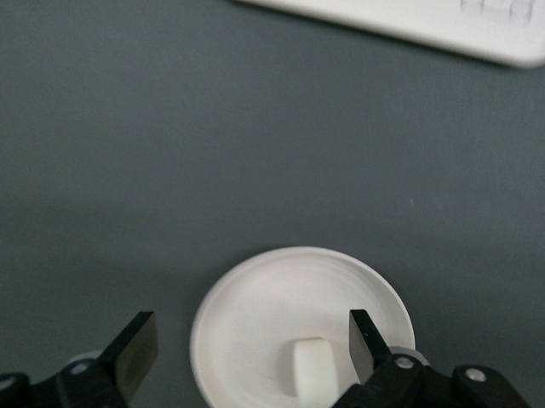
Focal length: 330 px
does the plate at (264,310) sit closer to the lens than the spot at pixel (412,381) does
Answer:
No
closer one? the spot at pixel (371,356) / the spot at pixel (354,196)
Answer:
The spot at pixel (371,356)
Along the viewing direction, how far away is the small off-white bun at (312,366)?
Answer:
Roughly 294 mm
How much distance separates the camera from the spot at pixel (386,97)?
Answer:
Roughly 283 mm
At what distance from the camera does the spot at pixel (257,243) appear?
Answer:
Roughly 306 mm
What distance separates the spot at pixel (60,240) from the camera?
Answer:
Roughly 309 mm
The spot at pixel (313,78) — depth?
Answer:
Roughly 281 mm
